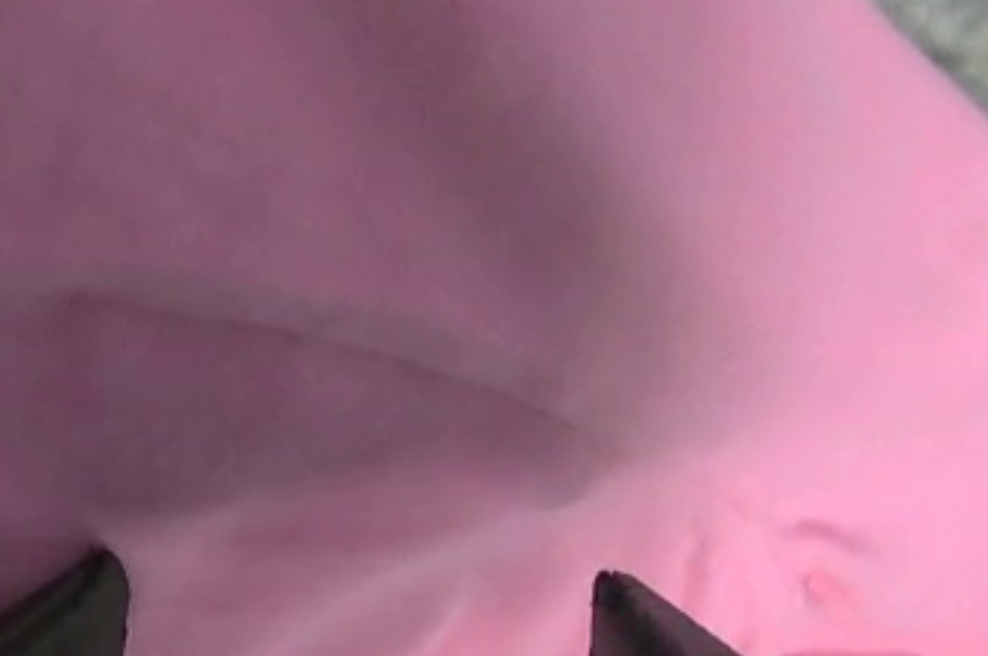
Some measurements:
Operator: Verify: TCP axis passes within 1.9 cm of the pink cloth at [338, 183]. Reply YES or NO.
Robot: NO
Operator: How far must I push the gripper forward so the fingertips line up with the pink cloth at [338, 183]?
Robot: 2.4 cm
